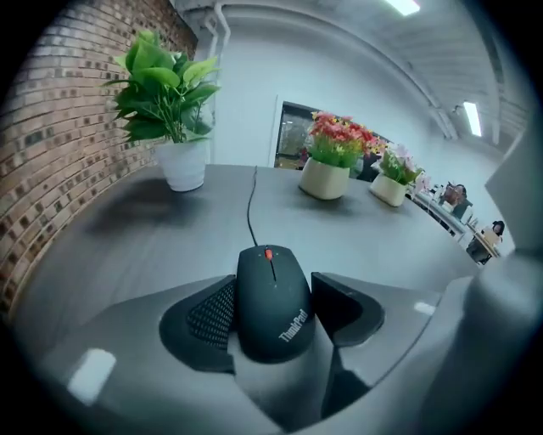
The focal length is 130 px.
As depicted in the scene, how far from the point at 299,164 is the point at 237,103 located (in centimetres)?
138.9

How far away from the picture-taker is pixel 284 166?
212.2 cm

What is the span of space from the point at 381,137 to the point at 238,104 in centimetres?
270.3

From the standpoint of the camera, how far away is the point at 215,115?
4.860 ft

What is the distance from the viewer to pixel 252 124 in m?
1.641

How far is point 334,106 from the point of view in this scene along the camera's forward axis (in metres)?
1.591

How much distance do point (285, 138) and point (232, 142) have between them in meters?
0.843

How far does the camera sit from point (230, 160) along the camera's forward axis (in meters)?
1.874

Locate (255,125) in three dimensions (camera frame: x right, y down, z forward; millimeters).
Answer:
(-234, -1329, 1656)

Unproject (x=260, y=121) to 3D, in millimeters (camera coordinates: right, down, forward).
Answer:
(-171, -1387, 1631)

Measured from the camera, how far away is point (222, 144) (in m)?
1.720

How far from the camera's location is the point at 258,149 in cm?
186.8

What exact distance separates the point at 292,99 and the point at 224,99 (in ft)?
3.220

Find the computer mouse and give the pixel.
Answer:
(274, 302)

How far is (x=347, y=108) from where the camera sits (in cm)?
160.4
